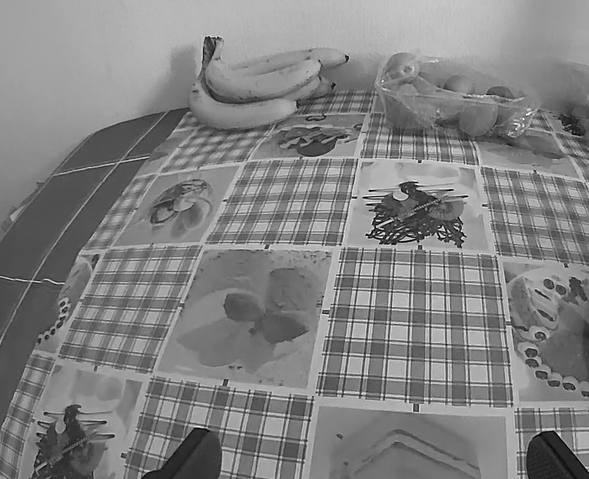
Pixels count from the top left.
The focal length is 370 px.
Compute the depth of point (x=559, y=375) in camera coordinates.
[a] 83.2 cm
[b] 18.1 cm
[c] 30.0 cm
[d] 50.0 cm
[b] 18.1 cm
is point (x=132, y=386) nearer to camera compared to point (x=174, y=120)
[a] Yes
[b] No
[a] Yes
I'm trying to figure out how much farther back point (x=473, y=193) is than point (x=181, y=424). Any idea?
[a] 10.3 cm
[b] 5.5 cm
[a] 10.3 cm
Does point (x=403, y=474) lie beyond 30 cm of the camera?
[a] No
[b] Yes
[a] No
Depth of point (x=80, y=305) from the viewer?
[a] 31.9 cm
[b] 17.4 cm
[a] 31.9 cm
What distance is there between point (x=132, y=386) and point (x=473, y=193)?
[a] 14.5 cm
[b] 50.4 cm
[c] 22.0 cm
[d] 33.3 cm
[d] 33.3 cm
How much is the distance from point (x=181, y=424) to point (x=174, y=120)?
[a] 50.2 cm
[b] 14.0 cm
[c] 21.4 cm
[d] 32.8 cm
[a] 50.2 cm
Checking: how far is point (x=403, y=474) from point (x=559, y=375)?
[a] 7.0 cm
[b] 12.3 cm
[b] 12.3 cm
